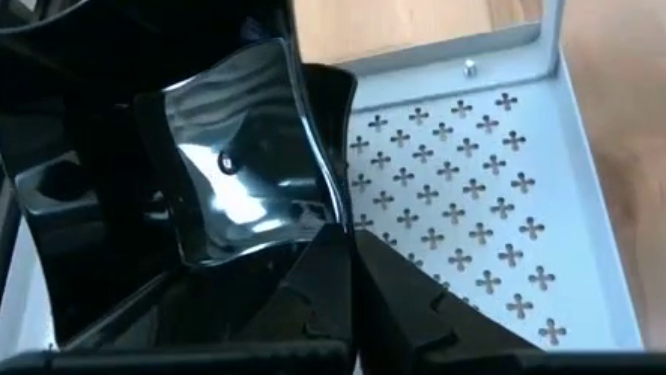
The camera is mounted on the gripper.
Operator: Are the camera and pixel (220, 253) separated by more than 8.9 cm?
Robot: yes
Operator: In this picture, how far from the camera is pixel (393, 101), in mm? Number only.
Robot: 193
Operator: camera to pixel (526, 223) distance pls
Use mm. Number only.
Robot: 162
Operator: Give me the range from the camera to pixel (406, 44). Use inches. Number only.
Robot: 8.0
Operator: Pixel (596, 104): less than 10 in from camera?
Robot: yes
